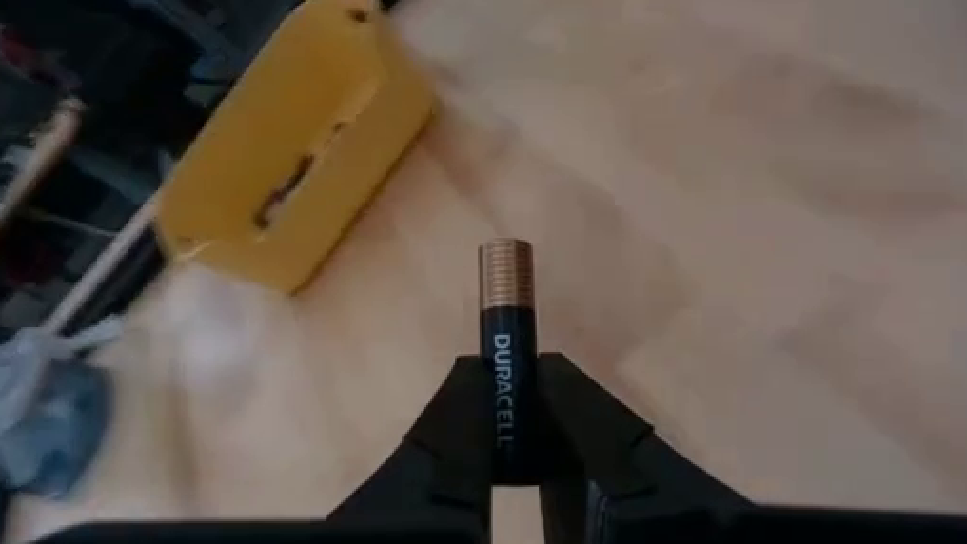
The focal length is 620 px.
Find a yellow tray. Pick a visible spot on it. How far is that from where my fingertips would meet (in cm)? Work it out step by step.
Where the fingertips would meet: pixel (493, 387), depth ≈ 11.0 cm
Yellow tray: pixel (320, 118), depth ≈ 50.1 cm
Forward = object depth − fingertip depth = 50.1 − 11.0 = 39.1 cm
Right of the fingertips ≈ -10.4 cm
Down from the fingertips ≈ -15.0 cm
Distance = √(forward² + right² + down²) = √(39.1² + (-10.4)² + (-15.0)²) = 43.2 cm
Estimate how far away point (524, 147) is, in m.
0.343
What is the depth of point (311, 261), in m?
0.406
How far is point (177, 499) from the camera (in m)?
0.397
